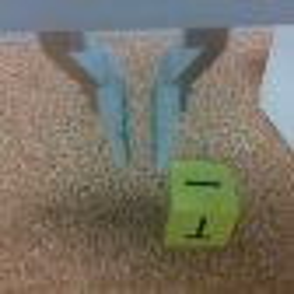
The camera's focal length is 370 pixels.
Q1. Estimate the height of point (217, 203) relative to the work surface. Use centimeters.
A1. 3.5

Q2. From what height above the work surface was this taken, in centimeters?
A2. 18.6

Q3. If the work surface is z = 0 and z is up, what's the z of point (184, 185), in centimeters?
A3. 3.5

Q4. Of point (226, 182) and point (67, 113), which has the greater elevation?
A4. point (226, 182)

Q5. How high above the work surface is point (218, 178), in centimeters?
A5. 3.6

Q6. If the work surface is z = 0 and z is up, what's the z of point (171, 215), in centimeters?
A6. 2.9

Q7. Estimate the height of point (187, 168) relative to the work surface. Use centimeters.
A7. 3.6

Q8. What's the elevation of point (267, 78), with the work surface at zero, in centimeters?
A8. 2.9

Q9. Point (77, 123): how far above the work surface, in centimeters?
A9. 0.0

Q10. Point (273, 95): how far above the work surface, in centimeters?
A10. 2.3

